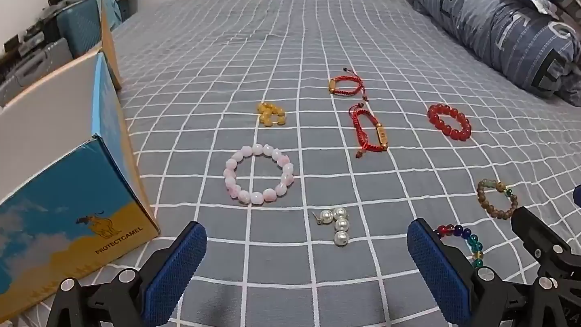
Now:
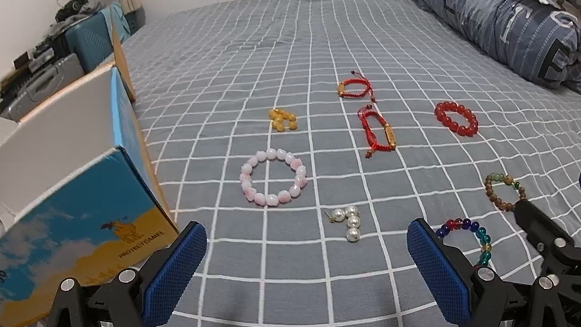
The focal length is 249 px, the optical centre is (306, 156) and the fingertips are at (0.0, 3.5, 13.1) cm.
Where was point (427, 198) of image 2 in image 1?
[418, 203]
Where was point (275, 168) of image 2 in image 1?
[261, 165]
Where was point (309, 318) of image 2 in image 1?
[294, 326]
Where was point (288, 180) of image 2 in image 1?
[274, 178]
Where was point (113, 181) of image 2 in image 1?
[89, 172]
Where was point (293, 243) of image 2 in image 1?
[277, 245]
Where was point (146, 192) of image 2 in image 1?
[123, 185]
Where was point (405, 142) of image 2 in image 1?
[397, 143]
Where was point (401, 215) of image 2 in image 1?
[392, 220]
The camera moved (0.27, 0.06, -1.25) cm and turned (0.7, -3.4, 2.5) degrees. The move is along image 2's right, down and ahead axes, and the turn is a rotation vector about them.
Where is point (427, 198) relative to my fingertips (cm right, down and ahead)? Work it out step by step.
Same point in image 1: (418, 203)
Lens distortion: too large to triangulate
Depth: about 22.7 cm
Right of the camera: about 12.1 cm
Down from the camera: about 4.3 cm
Offset = (right, down, depth) - fingertips = (12.1, 4.3, 22.7) - (0.0, 3.5, 13.1) = (12.1, 0.8, 9.6) cm
Between the fingers? no
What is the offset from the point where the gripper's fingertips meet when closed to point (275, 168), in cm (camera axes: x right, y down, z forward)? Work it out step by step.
Same point in image 1: (261, 165)
Lens distortion: small
Without the rotation = (261, 165) rotated by (-0.7, 3.4, -2.5) degrees = (277, 170)
Parallax in x = 277 - 275 = 2 px, too small to triangulate
Depth: about 26.9 cm
Right of the camera = (x - centre x) * depth / focal length = (275 - 306) * 26.9 / 249 = -3.3 cm
Down from the camera = (y - centre y) * depth / focal length = (168 - 156) * 26.9 / 249 = 1.3 cm
Offset = (right, down, depth) - fingertips = (-3.3, 1.3, 26.9) - (0.0, 3.5, 13.1) = (-3.3, -2.2, 13.8) cm
Between the fingers? no
